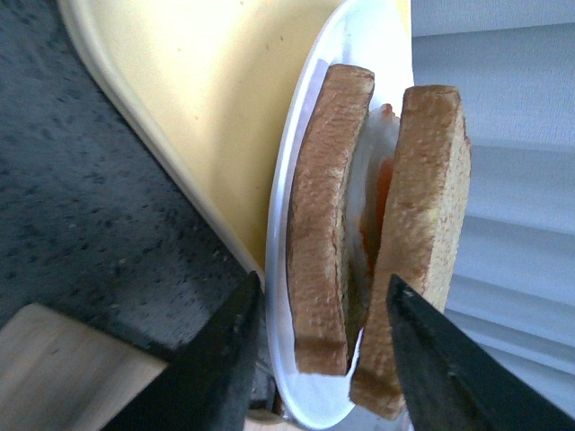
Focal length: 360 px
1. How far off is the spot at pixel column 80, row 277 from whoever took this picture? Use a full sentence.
In camera coordinates, the spot at pixel column 80, row 277 has a depth of 3.5 in.
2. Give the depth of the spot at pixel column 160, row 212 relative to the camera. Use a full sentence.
The camera's distance to the spot at pixel column 160, row 212 comes out to 4.2 in.
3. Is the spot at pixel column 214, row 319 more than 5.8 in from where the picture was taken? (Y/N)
N
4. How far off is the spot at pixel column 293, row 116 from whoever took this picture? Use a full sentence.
From where the picture was taken, the spot at pixel column 293, row 116 is about 4.3 in away.
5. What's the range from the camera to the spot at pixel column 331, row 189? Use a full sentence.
Measured from the camera, the spot at pixel column 331, row 189 is 4.4 in away.
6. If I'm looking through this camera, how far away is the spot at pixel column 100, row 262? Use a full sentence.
The camera sees the spot at pixel column 100, row 262 at a depth of 3.6 in.
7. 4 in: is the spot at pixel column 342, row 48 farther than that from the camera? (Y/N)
Y
